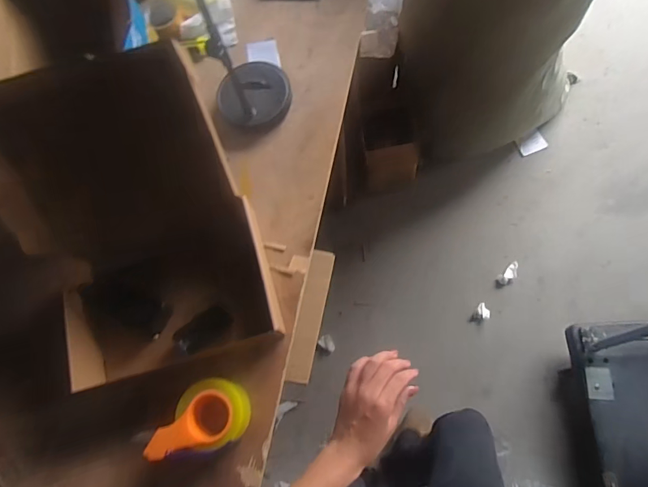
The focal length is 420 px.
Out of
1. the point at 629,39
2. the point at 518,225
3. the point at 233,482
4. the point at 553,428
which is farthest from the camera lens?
the point at 629,39

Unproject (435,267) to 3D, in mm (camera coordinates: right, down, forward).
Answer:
(410, 87, 1551)

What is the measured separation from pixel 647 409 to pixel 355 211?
108.6cm

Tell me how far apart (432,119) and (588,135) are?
78.0cm

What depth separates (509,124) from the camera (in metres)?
1.44

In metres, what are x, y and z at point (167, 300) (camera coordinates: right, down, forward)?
(-0.307, 0.112, 0.822)

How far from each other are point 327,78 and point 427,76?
492 millimetres

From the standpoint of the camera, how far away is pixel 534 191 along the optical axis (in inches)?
60.88

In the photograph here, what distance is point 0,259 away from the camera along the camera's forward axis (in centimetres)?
101.4

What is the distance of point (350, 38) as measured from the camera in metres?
1.00

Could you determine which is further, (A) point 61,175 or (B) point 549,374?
(B) point 549,374

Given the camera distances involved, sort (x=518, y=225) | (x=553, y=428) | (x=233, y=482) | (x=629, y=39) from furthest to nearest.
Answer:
(x=629, y=39) > (x=518, y=225) > (x=553, y=428) > (x=233, y=482)

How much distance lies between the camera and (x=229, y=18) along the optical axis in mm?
1020

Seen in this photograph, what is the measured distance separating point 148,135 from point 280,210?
307 millimetres

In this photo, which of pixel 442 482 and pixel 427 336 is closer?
pixel 442 482

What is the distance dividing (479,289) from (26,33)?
1442 mm

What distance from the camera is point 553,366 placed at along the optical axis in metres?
1.45

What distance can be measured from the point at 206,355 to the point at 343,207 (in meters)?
0.87

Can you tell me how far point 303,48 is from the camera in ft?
3.27

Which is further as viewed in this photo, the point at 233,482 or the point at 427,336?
the point at 427,336

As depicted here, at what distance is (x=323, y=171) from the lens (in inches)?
34.64

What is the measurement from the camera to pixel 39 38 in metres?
0.76

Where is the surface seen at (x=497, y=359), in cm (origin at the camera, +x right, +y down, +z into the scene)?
(59.9, 40.0, 145.3)
